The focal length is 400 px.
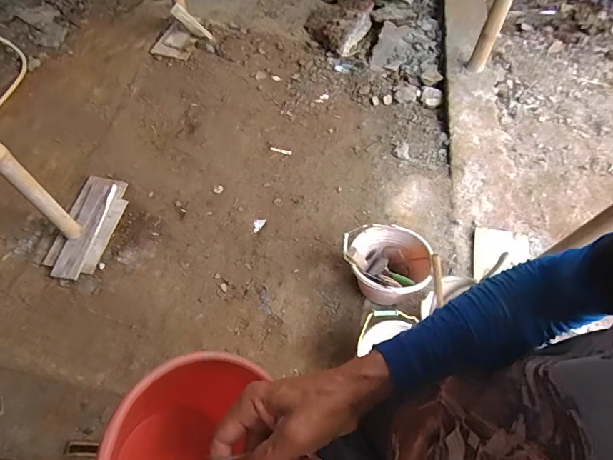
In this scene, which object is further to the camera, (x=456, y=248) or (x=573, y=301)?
(x=456, y=248)

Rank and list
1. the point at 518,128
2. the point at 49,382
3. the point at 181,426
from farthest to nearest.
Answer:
1. the point at 518,128
2. the point at 49,382
3. the point at 181,426

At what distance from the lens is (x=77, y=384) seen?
1306 millimetres

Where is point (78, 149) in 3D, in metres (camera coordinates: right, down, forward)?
(-1.028, -0.362, 1.805)

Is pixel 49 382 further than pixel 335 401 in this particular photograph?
Yes

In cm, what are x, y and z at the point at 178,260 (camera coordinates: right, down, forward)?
(-49.4, 11.8, 155.3)

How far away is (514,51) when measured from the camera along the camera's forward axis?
2.171 metres

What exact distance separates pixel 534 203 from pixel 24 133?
2.264 m

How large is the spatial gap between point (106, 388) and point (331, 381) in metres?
1.232

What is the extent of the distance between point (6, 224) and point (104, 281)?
0.540 meters

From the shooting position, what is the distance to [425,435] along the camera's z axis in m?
0.449

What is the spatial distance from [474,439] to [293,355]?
1.040m

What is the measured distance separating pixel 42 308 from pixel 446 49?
2222 millimetres

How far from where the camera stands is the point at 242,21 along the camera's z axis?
7.960 ft

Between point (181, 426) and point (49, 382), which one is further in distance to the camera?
point (49, 382)

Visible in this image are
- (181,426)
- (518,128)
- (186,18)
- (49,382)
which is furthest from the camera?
(186,18)

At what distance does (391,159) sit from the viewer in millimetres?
1820

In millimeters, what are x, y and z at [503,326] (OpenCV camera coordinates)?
(183, 89, 373)

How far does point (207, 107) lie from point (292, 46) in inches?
24.93

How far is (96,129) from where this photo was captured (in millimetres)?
1895

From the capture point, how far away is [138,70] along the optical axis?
6.950ft

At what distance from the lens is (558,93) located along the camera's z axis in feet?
6.617

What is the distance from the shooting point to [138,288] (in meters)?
1.479
